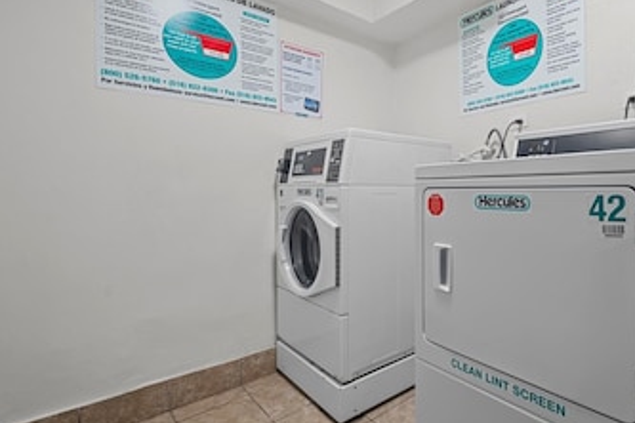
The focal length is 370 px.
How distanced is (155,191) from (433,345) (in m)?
1.47

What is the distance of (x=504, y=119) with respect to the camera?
172 centimetres

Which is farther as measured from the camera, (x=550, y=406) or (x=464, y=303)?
(x=464, y=303)

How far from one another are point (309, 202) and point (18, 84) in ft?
3.69

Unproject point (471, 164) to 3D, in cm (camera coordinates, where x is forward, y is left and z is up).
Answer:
(85, -40, 12)

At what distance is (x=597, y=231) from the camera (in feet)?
1.95

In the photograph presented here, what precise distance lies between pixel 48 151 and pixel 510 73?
2.02 meters

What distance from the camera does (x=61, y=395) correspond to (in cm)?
185

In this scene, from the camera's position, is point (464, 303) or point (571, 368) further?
point (464, 303)

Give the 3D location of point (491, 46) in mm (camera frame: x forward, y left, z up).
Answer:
(1771, -954, 894)

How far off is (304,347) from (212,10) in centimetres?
170

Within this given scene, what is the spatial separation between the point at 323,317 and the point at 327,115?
1.20 metres

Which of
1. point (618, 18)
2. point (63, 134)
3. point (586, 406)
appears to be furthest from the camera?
point (63, 134)

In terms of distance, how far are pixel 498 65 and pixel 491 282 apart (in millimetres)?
1431

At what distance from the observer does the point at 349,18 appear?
7.20 feet

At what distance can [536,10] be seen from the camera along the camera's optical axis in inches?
60.2

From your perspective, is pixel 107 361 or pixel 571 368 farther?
pixel 107 361

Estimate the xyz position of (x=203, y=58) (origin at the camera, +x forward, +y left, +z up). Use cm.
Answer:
(201, 47, 75)

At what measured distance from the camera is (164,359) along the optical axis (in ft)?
6.55

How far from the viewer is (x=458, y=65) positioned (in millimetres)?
1973

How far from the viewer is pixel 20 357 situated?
70.8 inches

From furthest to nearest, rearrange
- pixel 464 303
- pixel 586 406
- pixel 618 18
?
pixel 618 18 → pixel 464 303 → pixel 586 406

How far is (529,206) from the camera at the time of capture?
28.2 inches
